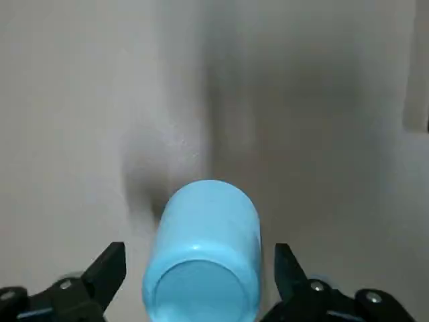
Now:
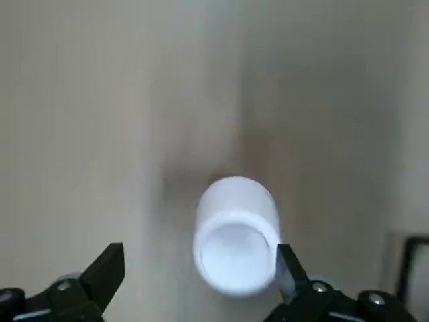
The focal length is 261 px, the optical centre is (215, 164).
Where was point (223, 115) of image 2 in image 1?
out of view
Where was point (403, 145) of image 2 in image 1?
out of view
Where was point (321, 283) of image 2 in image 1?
on the gripper
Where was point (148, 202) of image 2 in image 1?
out of view
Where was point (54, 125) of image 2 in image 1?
out of view
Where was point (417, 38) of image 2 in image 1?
out of view
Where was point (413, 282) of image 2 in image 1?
out of view
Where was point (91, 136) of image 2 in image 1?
out of view
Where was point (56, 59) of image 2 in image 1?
out of view
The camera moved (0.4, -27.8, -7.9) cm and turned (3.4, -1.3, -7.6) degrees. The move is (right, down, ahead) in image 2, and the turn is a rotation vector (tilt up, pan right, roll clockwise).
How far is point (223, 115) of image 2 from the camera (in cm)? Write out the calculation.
Match in image 1: out of view, so can't triangulate
Depth by eye ≈ 24.0 cm
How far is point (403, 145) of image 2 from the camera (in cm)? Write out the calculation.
Match in image 1: out of view, so can't triangulate
Depth by eye ≈ 23.0 cm
